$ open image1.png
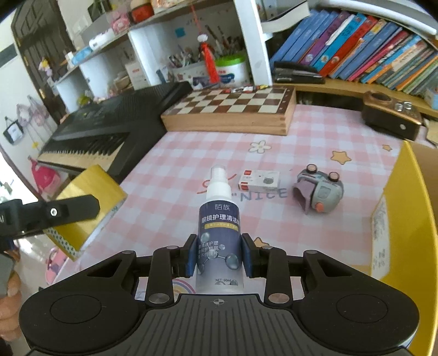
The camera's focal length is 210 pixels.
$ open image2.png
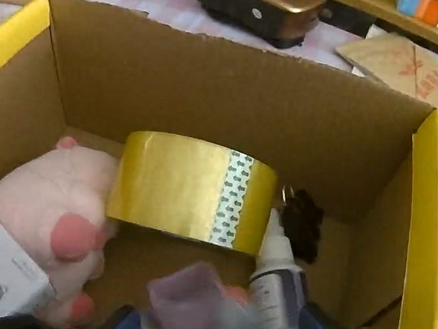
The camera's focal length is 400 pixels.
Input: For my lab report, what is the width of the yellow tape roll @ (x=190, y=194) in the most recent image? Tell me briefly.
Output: About 42 mm across.
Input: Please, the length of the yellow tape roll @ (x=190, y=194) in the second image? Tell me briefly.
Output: Best guess, 74 mm.
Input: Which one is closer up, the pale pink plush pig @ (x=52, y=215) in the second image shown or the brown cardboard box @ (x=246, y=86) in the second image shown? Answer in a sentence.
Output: The pale pink plush pig is nearer the lens.
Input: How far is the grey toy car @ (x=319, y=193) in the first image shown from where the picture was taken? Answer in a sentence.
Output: The camera is 212 mm from the grey toy car @ (x=319, y=193) in the first image shown.
